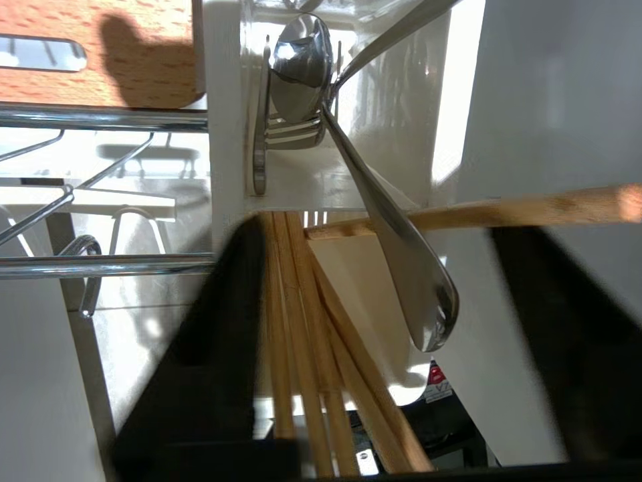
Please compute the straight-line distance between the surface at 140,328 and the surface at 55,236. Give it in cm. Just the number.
20.4
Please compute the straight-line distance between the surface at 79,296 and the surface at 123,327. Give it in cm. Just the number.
9.0
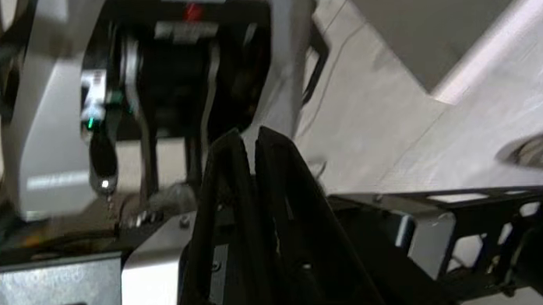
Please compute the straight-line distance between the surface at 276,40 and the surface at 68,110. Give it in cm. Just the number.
39.1
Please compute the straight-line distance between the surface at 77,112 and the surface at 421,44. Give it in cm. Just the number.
69.4
